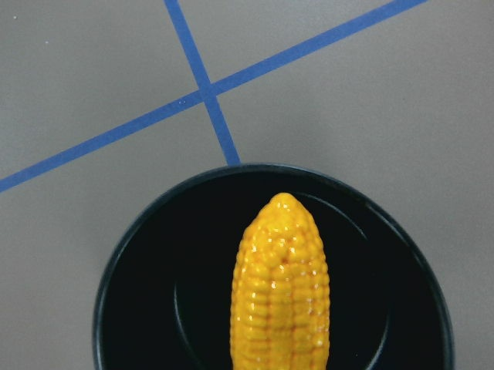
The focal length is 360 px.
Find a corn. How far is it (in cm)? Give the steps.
Position in the image: (280, 284)
Endpoints: (232, 281), (329, 281)
Size in the image = 329 - 232 = 97 px
Real size ~ 4.0 cm
Distance from the camera = focal length * real size / size in the image = 360 * 4.0 / 97 = 14.8 cm
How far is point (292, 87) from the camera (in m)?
0.257
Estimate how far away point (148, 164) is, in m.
0.274
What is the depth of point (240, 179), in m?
0.190
